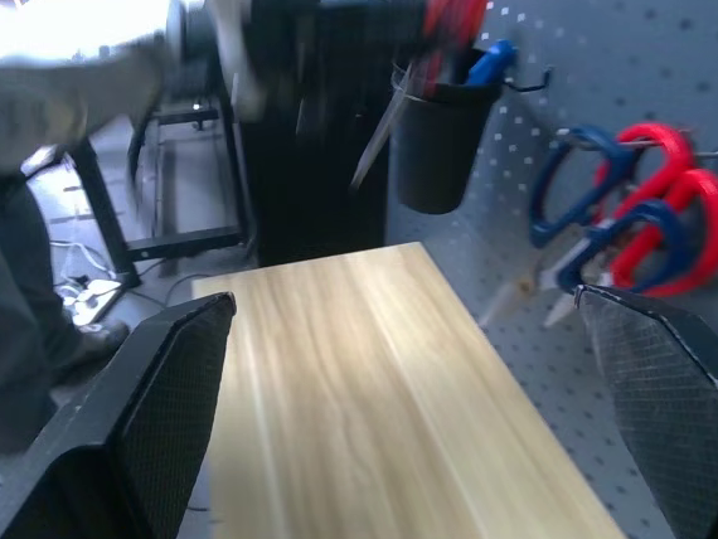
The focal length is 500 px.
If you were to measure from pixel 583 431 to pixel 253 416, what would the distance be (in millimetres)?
254

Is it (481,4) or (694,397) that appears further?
(481,4)

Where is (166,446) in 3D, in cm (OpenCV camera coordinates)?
(-2.8, 2.6, 7.2)

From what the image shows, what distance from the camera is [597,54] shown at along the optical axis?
0.27 meters

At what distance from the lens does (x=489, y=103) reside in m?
0.28

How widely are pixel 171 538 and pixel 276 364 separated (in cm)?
38.6

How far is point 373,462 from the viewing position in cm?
37.2

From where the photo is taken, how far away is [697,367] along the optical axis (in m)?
0.07

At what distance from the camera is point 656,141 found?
0.22 metres

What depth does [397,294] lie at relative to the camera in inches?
21.02

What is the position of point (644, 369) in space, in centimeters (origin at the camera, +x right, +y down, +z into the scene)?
(4.8, 1.7, 8.2)

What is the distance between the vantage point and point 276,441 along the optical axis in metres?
0.39

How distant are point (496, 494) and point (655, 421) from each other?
31.2cm

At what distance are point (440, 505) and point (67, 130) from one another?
34.3 cm

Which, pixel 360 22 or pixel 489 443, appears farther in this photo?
pixel 489 443

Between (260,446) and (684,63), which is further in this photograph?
(260,446)

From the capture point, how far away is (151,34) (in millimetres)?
281

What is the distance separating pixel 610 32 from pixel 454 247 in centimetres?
27.6

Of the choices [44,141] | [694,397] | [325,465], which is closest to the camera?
[694,397]

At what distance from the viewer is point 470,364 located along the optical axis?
1.486 ft

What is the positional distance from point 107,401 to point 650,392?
8.2 cm

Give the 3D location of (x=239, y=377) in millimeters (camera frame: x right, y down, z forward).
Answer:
(-106, 96, 444)

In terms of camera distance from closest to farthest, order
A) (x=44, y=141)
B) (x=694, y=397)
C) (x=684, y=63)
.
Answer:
(x=694, y=397) → (x=684, y=63) → (x=44, y=141)
